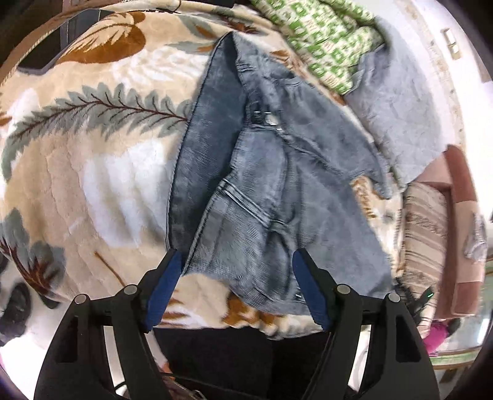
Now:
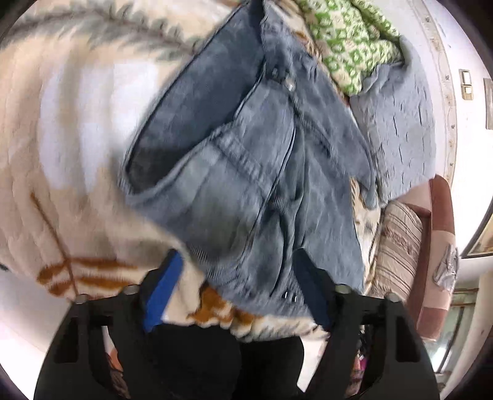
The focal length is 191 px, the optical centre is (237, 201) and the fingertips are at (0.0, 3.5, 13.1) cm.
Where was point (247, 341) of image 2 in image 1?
[277, 339]
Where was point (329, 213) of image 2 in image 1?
[335, 218]
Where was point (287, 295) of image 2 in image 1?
[299, 296]
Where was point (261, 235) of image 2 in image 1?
[266, 254]
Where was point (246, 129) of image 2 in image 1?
[242, 176]
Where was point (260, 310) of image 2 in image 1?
[278, 311]
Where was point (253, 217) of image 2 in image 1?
[258, 242]
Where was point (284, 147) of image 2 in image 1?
[276, 179]
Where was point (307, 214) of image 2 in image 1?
[307, 228]
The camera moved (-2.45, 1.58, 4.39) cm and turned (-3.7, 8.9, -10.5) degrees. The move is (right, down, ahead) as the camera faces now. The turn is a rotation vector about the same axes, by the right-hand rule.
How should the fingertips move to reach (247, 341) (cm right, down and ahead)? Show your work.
In image 1: (277, 339)
Lens distortion: too large to triangulate
Depth ≈ 20.1 cm
Right of the camera ≈ 1.3 cm
Down from the camera ≈ 18.5 cm
Offset = (right, down, depth) - fingertips = (1.3, 18.5, 20.1) - (0.0, 3.5, 13.1) = (1.3, 15.0, 7.0) cm
Would the fingertips close on that exact spot? no
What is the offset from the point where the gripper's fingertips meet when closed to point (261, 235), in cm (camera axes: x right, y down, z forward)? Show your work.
In image 1: (266, 254)
Lens distortion: small
Corrected for the turn = (266, 254) rotated by (3.7, -8.9, 10.5) degrees = (227, 242)
Disparity in x = 227 - 261 = -34 px
Pixels from centre = 227 - 237 = -10 px
Depth = (focal length * move right - pixels from centre * move ahead) / disparity = (191 * (-2.45) - (-10) * 4.39) / (-34) = (-467.95 - (-43.9)) / (-34) = -424.05 / (-34) = 12.5 cm
Right of the camera = (x - centre x) * depth / focal length = (261 - 237) * 12.5 / 191 = 1.6 cm
Down from the camera = (y - centre y) * depth / focal length = (235 - 201) * 12.5 / 191 = 2.2 cm
Offset = (right, down, depth) - fingertips = (1.6, 2.2, 12.5) - (0.0, 3.5, 13.1) = (1.6, -1.3, -0.6) cm
Would the fingertips close on that exact spot? maybe
